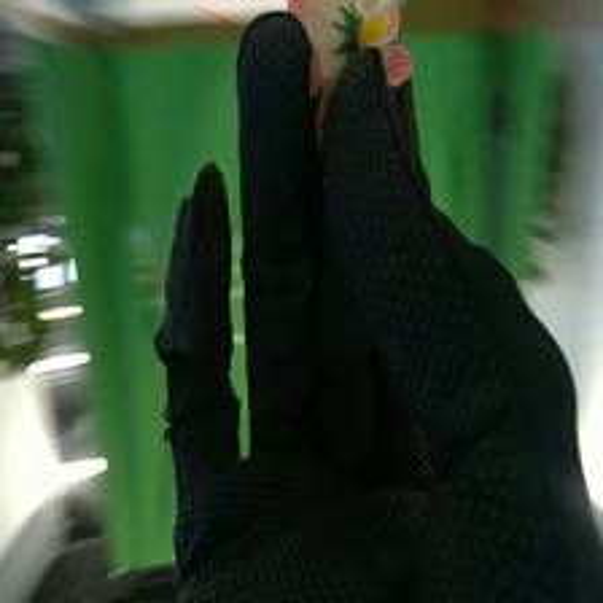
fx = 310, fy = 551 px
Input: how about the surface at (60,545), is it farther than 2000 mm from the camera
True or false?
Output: True.
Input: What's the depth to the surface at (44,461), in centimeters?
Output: About 268.8 cm.
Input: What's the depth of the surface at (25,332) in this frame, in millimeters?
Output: About 2149 mm.
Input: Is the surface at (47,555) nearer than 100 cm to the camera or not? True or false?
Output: False.
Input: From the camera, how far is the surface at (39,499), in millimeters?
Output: About 2597 mm.
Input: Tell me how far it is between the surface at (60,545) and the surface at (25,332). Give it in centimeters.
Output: About 133.4 cm.
